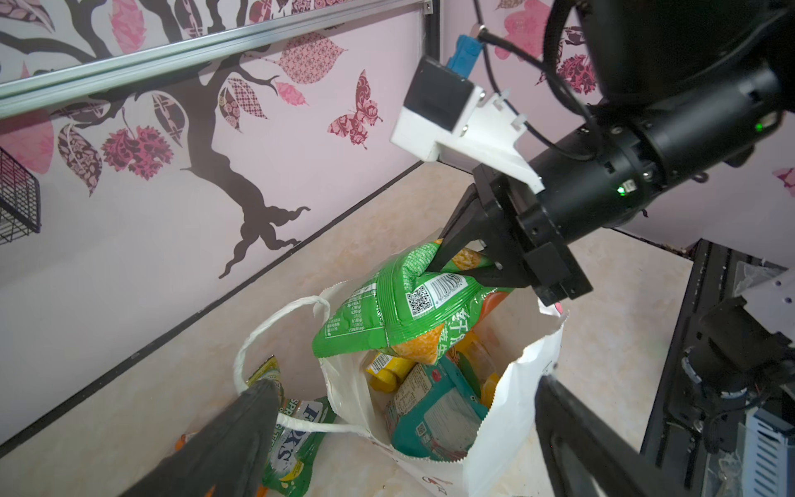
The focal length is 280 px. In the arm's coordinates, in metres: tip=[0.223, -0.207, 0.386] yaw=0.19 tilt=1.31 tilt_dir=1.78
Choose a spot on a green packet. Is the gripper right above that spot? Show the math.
Green packet: pixel (387, 314)
Going straight down, the gripper lands: below the picture
Gap right in the picture ≈ -0.012 m
Gap up in the picture ≈ 0.066 m
Picture right, in the arm's axes = (cos(yaw), sin(yaw)) = (cos(0.19), sin(0.19)) = (0.982, 0.189)
Picture up, in the arm's axes = (-sin(yaw), cos(yaw)) = (-0.189, 0.982)
Move = gap right × picture right + gap up × picture up = -0.012 × (0.982, 0.189) + 0.066 × (-0.189, 0.982) = (-0.024, 0.063) m
Target = tip + move = (0.223, -0.207) + (-0.024, 0.063) = (0.199, -0.144) m
Length of the move = √((-0.024)² + 0.063²) = 0.067 m
Lined up (within 0.02 m)? 0.067 ≥ 0.02, so no
